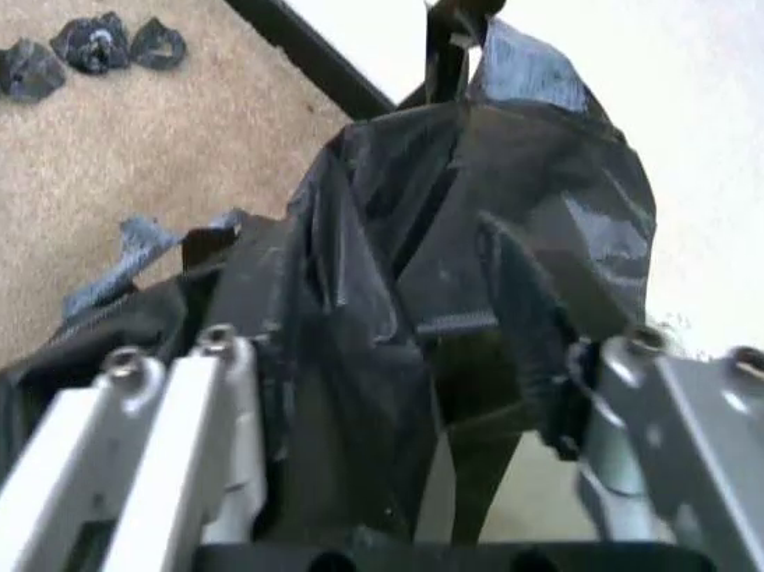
### How far off is the small dark scrap located at (157, 48) from whoever took this picture, in cm?
53.7

### Set the gripper width for the small dark scrap located at (157, 48): how wide is it, in cm?
5.9

